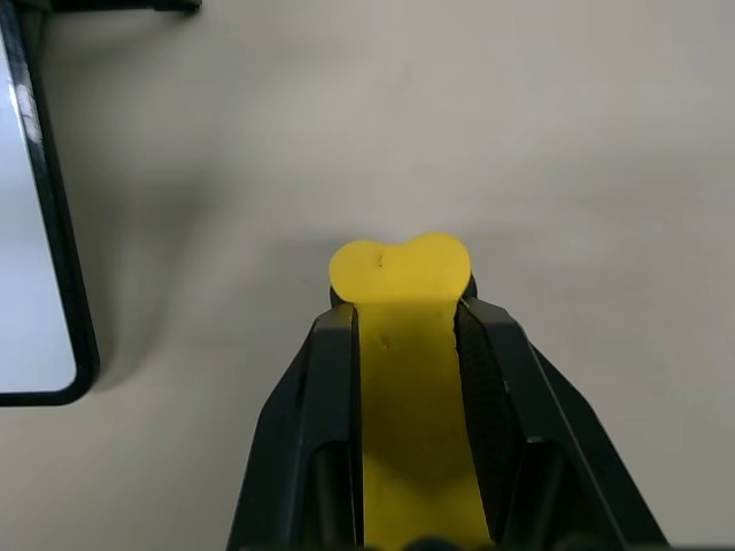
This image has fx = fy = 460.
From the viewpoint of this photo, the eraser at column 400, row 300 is 9.4 centimetres away.
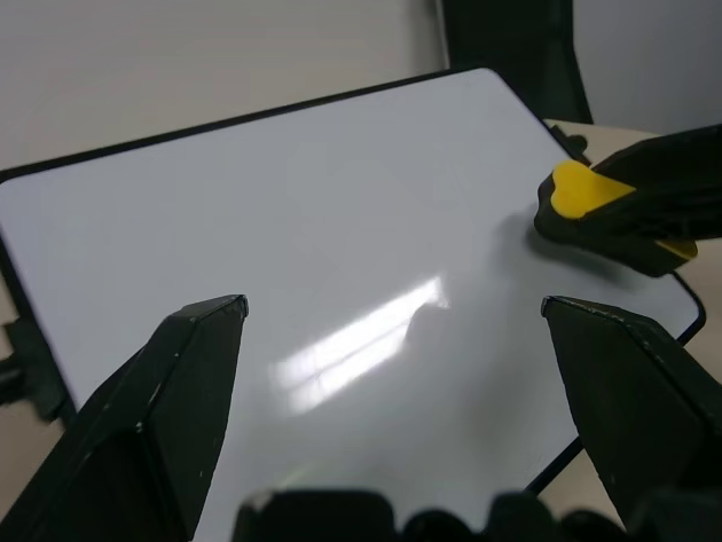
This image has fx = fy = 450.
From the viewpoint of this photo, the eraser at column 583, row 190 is 19.2 centimetres away.
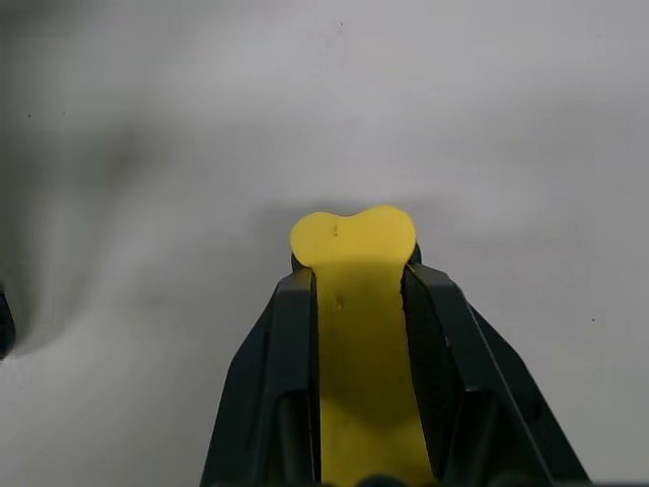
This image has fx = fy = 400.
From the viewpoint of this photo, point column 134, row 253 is 11.8 centimetres away.
